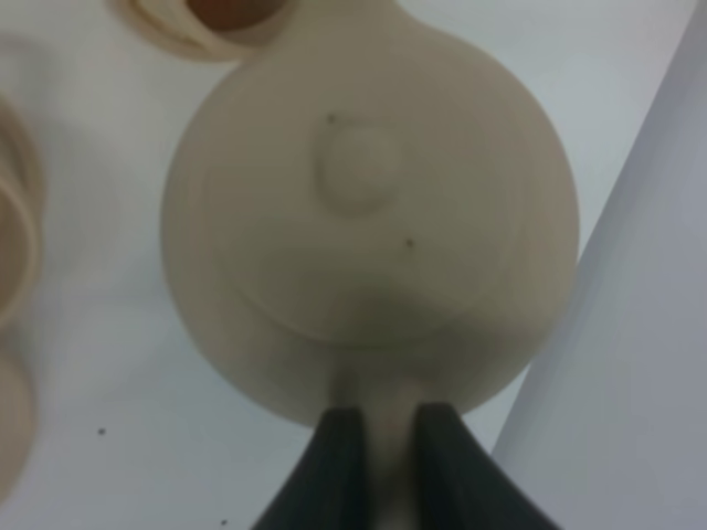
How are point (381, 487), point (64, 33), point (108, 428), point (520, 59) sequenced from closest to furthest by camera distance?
point (381, 487), point (64, 33), point (108, 428), point (520, 59)

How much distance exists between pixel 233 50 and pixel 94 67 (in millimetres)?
39

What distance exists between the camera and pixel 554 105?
0.325m

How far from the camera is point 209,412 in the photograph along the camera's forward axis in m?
0.282

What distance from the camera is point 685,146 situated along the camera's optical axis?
37.9cm

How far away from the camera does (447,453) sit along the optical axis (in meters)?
0.095

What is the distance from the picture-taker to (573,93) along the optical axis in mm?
331

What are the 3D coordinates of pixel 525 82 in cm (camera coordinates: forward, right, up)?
(30.3, 7.9, 8.4)

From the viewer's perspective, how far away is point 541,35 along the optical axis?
11.62 inches

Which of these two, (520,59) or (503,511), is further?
(520,59)

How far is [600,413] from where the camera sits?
418 mm

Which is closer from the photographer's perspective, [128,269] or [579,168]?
[128,269]

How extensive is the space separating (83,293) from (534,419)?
32.5 cm

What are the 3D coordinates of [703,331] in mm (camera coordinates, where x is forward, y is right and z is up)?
(370, 193, -35)

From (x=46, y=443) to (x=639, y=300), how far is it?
325 millimetres

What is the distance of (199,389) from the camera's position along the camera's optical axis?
0.894 ft

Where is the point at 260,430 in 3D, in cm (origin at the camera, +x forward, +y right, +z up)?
(30.7, -4.2, -7.4)

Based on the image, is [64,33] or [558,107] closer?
[64,33]

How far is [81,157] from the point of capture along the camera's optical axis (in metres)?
0.199

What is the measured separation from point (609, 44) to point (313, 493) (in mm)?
310

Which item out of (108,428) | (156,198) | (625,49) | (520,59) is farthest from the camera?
(625,49)

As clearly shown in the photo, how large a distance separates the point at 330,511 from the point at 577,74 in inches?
11.60

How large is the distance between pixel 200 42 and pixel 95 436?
0.494 feet
